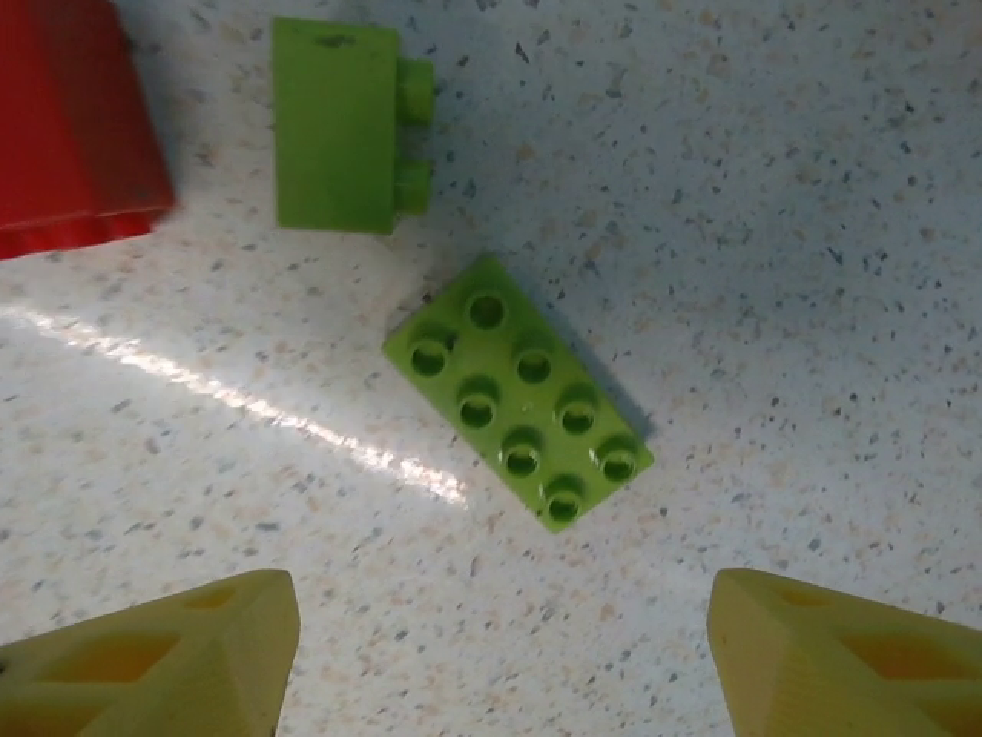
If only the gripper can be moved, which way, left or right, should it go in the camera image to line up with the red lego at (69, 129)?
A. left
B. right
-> A.
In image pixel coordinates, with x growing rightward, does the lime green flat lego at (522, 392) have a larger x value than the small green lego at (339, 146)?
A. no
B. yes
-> B.
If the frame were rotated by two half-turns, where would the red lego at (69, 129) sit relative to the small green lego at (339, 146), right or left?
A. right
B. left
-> B.
